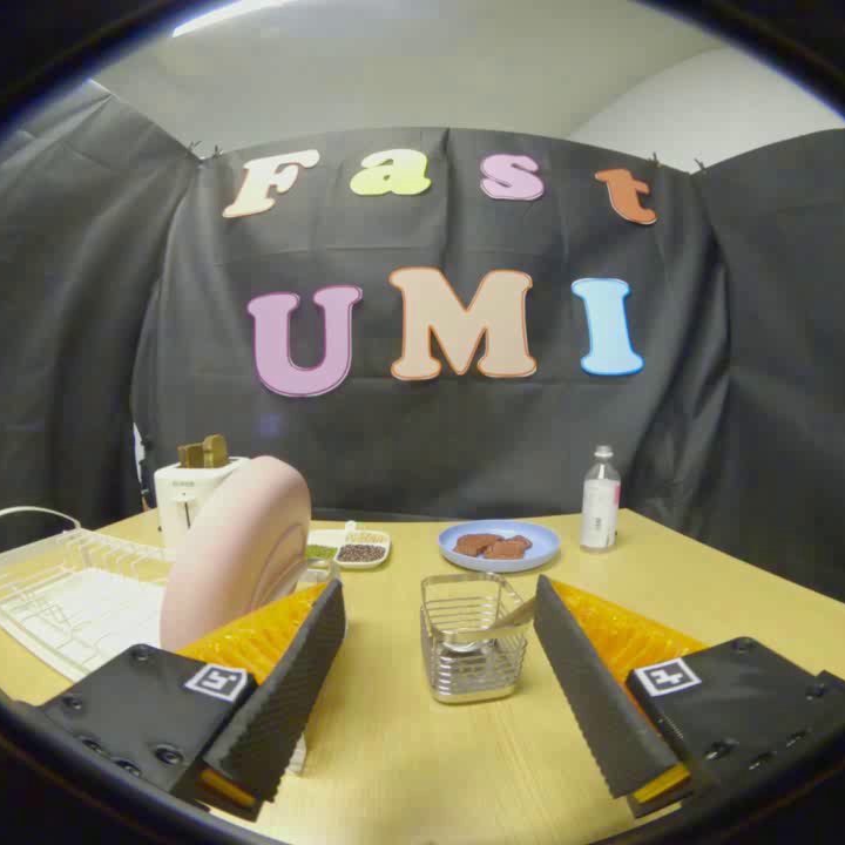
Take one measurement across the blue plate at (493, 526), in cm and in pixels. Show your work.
True size ≈ 20.4 cm
Opposite edges: (439, 546), (559, 546)
Size in the image = 559 - 439 = 120 px
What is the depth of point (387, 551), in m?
0.598
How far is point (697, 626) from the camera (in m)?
0.309
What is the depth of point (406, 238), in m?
0.906
